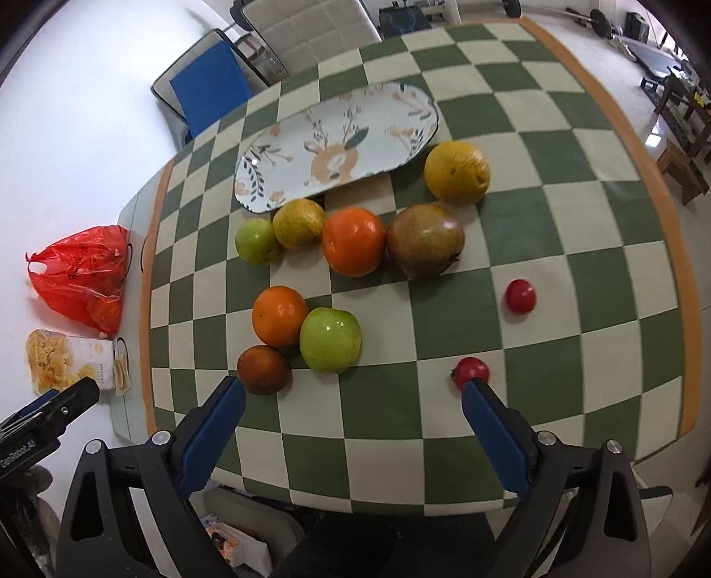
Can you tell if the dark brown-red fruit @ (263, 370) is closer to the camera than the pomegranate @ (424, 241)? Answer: Nope
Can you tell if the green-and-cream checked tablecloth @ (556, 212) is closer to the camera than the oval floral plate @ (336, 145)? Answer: Yep
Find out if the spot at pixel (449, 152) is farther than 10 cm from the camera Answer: Yep
